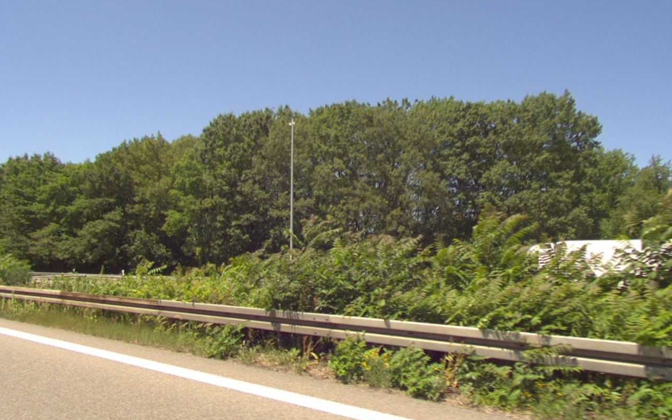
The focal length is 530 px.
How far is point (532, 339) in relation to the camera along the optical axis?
5302 mm

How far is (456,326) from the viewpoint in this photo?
6.19 metres

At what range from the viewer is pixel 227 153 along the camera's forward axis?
211 feet

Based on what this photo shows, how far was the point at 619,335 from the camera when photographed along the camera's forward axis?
5.10m

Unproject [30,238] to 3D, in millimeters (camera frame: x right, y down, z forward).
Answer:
(-45230, 3968, 75415)

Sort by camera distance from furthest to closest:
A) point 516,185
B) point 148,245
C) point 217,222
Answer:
point 148,245, point 217,222, point 516,185

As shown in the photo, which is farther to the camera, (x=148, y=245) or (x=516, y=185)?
(x=148, y=245)

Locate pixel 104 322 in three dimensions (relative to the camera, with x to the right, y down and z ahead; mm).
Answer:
(-4847, 2279, 10619)

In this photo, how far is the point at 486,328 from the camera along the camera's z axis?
6044mm

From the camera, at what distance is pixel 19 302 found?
13358 mm

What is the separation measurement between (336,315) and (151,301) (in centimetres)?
459

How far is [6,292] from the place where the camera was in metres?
13.9

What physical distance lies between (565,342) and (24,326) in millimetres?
10837

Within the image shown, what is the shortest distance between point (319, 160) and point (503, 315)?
55944 mm

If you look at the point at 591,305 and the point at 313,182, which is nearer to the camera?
the point at 591,305

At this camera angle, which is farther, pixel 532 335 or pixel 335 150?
pixel 335 150

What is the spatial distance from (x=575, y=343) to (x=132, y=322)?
879cm

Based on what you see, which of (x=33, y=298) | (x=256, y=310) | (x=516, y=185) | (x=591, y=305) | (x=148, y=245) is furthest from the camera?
(x=148, y=245)

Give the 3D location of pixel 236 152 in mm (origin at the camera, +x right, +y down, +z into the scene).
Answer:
(-11882, -6598, 62242)

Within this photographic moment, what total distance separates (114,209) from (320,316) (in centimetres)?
7382

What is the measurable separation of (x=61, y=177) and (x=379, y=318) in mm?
81650

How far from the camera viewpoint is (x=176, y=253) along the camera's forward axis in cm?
7275

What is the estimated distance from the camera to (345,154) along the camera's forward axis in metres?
62.6
